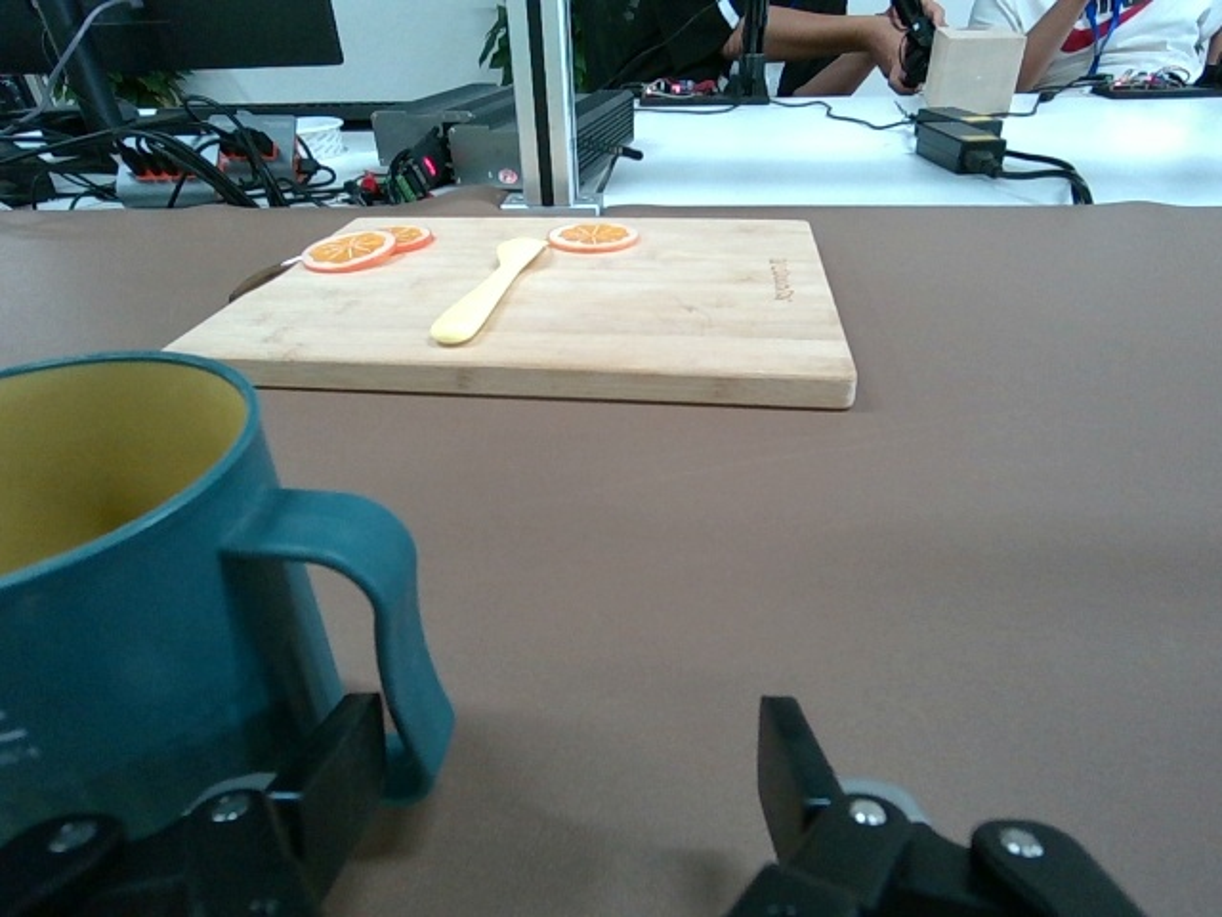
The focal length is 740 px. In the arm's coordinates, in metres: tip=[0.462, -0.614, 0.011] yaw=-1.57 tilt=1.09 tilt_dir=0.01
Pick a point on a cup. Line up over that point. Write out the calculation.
Cup: pixel (113, 574)
Where the gripper would land: (575, 798)
Error right in the picture ≈ -0.062 m
Error up in the picture ≈ -0.022 m (measured parallel to the ground, though from here the point appears above the landing spot)
Picture right, in the arm's axes = (cos(yaw), sin(yaw)) = (cos(-1.57), sin(-1.57)) = (0.001, -1.000)
Picture up, in the arm's axes = (-sin(yaw), cos(yaw)) = (1.000, 0.001)
Move = error right × picture right + error up × picture up = -0.062 × (0.001, -1.000) + (-0.022) × (1.000, 0.001) = (-0.022, 0.062) m
Goal = tip + move = (0.462, -0.614) + (-0.022, 0.062) = (0.440, -0.552) m
Distance to move = √((-0.022)² + 0.062²) = 0.066 m
Lined up before the move (within 0.02 m)? 0.066 ≥ 0.02, so no
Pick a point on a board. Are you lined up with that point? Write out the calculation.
Board: pixel (632, 327)
Where the gripper would land: (575, 798)
Error right in the picture ≈ 0.019 m
Error up in the picture ≈ 0.238 m
Picture right, in the arm's axes = (cos(yaw), sin(yaw)) = (cos(-1.57), sin(-1.57)) = (0.001, -1.000)
Picture up, in the arm's axes = (-sin(yaw), cos(yaw)) = (1.000, 0.001)
Move = error right × picture right + error up × picture up = 0.019 × (0.001, -1.000) + 0.238 × (1.000, 0.001) = (0.238, -0.019) m
Goal = tip + move = (0.462, -0.614) + (0.238, -0.019) = (0.700, -0.633) m
Distance to move = √(0.238² + (-0.019)²) = 0.239 m
Lined up (within 0.02 m)? 0.239 ≥ 0.02, so no
